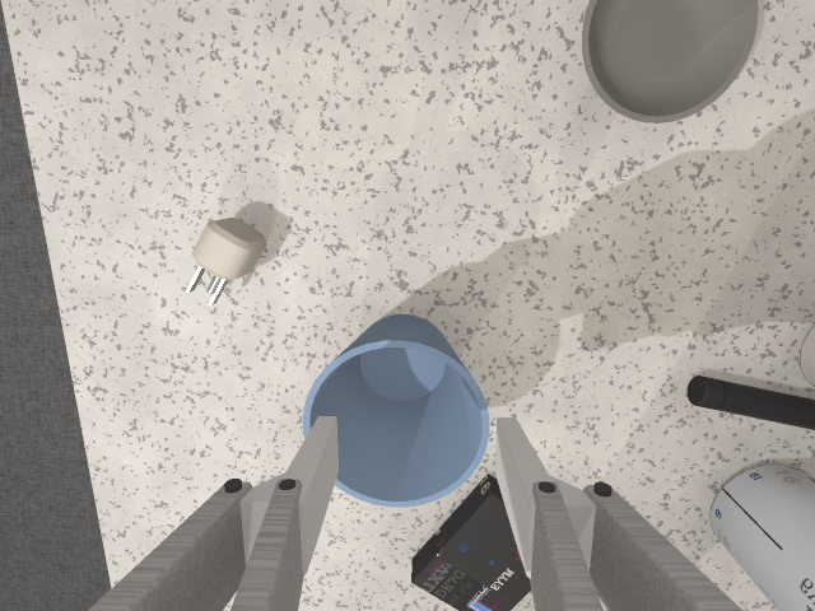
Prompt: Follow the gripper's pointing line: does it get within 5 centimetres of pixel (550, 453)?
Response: no

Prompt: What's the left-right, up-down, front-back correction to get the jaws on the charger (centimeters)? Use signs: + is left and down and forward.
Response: +9.1, -6.7, +5.4

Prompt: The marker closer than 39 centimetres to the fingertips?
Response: yes

